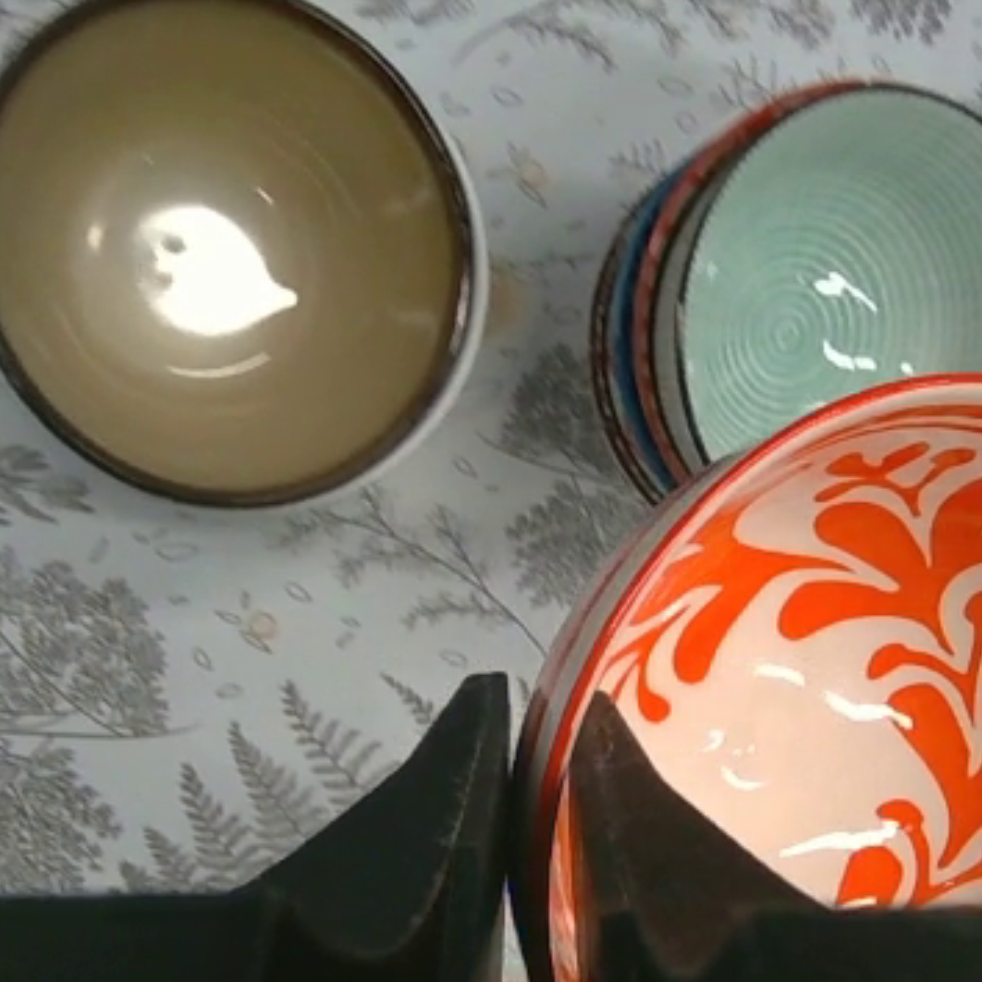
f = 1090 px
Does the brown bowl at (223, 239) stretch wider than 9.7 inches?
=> No
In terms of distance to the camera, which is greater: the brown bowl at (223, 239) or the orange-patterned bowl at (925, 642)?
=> The brown bowl
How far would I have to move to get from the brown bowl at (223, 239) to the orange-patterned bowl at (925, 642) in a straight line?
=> Roughly 8.0 inches
